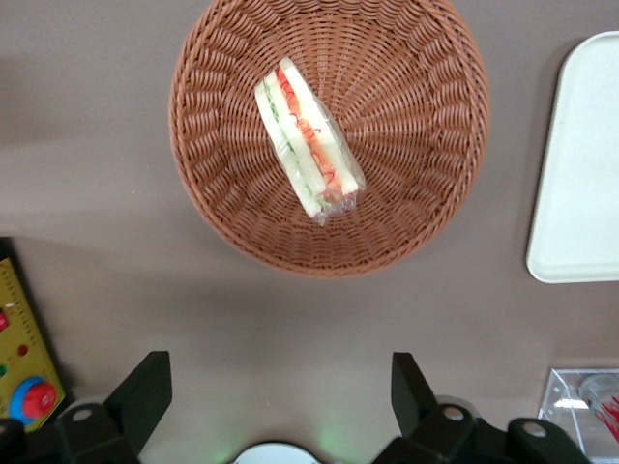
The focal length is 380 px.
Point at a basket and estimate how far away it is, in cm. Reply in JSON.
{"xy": [223, 207], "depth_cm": 39.3}
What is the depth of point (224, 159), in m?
0.40
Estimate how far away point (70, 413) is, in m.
0.10
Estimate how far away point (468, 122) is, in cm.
33.8
